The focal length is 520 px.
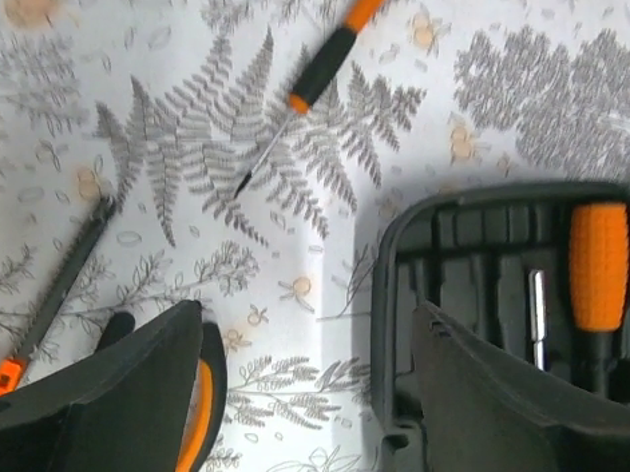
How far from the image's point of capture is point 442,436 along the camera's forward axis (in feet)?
0.389

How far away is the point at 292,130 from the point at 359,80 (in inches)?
1.65

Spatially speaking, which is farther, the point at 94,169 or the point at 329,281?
the point at 329,281

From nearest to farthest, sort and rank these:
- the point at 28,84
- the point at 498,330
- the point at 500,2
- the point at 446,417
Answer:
the point at 446,417
the point at 28,84
the point at 498,330
the point at 500,2

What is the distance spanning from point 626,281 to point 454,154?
10.6 cm

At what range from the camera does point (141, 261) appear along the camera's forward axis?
23.6cm

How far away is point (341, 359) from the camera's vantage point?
25.6 cm

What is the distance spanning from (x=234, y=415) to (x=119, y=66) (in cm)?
16.9

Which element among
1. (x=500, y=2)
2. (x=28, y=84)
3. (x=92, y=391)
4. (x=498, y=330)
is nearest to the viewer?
(x=92, y=391)

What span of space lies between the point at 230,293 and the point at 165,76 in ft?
0.340

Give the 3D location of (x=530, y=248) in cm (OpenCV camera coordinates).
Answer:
(10.9, 0.6, 26.1)

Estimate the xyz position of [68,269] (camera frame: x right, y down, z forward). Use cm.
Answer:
(-10.8, 1.5, 22.6)

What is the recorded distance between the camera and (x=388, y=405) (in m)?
0.227

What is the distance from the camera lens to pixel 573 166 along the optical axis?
0.282 m

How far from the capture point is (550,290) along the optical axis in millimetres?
257

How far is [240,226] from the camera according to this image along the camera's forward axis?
0.245 m

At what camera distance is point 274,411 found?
0.819 feet

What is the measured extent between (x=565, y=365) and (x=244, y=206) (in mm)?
178

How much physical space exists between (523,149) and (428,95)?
6.0 centimetres

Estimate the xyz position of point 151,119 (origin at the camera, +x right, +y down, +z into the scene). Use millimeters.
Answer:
(-74, -53, 236)

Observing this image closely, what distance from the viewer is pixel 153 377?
0.107m

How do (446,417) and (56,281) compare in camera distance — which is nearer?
(446,417)

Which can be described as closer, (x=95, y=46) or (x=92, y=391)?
(x=92, y=391)
